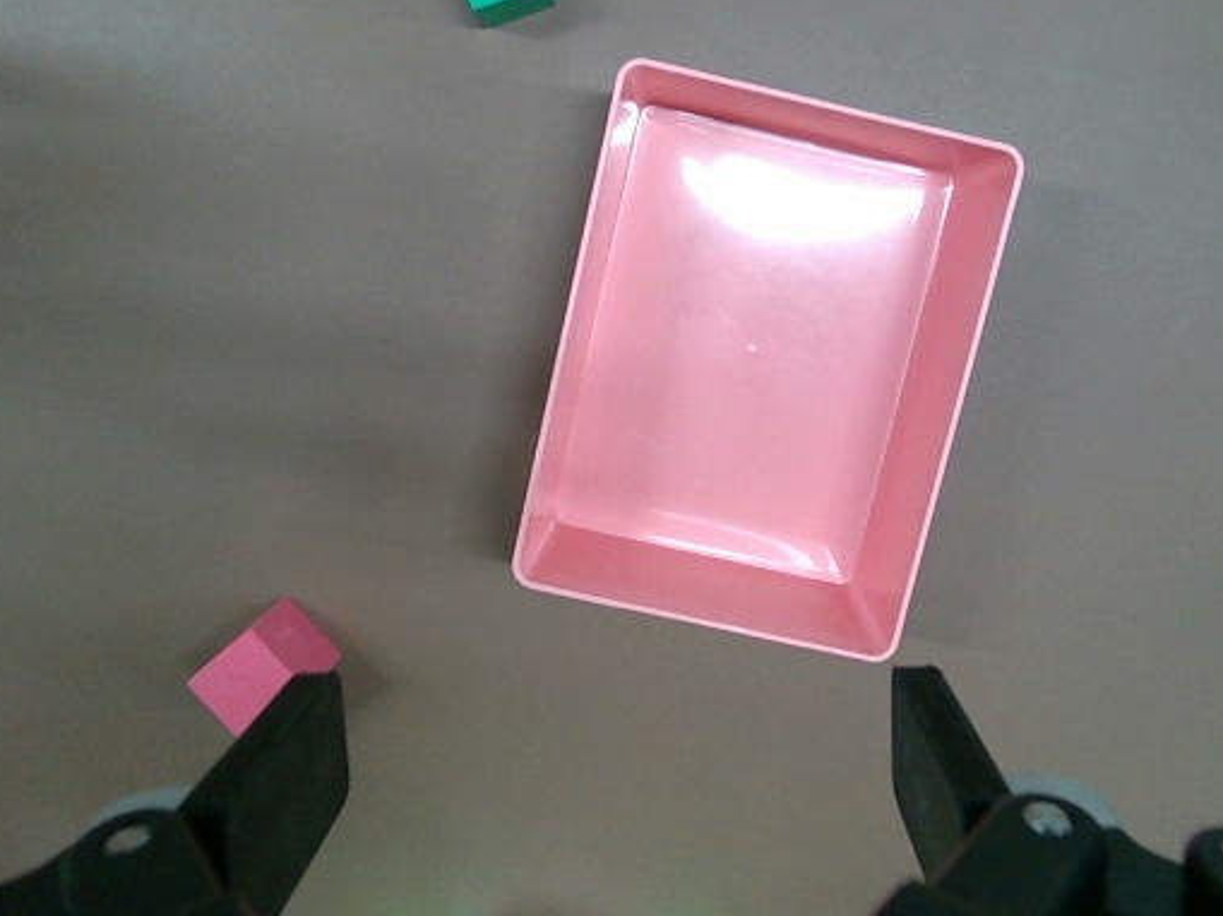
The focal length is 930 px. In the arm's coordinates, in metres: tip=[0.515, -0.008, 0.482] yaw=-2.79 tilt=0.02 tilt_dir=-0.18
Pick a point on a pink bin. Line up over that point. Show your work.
Pink bin: at (971, 328)
Spot straight below the gripper: (673, 356)
Gap right in the picture: about 0.181 m
Gap up in the picture: about 0.025 m
Picture right, in the arm's axes = (cos(yaw), sin(yaw)) = (cos(-2.79), sin(-2.79)) = (-0.939, -0.344)
Picture up, in the arm's axes = (-sin(yaw), cos(yaw)) = (0.344, -0.939)
Move = gap right * picture right + gap up * picture up = 0.181 * (-0.939, -0.344) + 0.025 * (0.344, -0.939) = (-0.161, -0.086) m
Goal = tip + move = (0.515, -0.008) + (-0.161, -0.086) = (0.354, -0.094) m
Length of the move = sqrt((-0.161)^2 + (-0.086)^2) = 0.183 m
Already lined up (within 0.02 m)? 0.183 >= 0.02, so no
